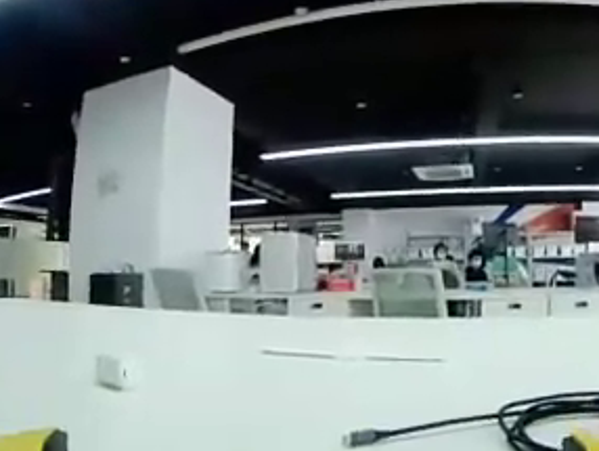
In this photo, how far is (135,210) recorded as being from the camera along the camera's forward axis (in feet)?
11.153

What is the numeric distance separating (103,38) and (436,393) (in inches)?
145.66

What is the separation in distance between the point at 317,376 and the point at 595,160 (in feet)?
20.354

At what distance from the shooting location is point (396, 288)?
2.377 metres

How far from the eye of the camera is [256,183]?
5782 millimetres

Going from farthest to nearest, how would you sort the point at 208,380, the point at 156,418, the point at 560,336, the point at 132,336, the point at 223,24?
the point at 223,24 > the point at 132,336 > the point at 560,336 > the point at 208,380 > the point at 156,418

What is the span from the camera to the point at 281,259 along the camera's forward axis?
116.24 inches

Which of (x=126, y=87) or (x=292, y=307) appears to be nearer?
(x=292, y=307)

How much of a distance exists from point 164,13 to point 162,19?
0.088 meters

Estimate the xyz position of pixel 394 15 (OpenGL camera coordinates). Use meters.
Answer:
(0.701, 1.583, -3.011)

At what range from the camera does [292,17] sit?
2.937 metres

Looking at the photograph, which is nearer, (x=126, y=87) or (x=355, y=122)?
(x=126, y=87)

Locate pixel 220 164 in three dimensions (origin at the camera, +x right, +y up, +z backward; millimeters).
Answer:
(-743, 578, -4128)

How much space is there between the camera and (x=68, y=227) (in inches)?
152.32

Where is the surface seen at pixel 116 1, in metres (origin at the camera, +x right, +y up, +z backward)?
(-1.342, 1.652, -2.744)

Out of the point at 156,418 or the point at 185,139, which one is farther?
the point at 185,139

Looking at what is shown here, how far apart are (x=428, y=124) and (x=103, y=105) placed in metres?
3.477

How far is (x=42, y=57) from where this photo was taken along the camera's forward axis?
3.276m

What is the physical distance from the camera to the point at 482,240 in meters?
5.800

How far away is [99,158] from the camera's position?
362.3 cm

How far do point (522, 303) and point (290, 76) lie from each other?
2.822 m

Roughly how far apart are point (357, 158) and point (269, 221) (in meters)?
1.384

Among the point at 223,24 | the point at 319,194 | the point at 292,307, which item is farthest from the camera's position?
the point at 319,194
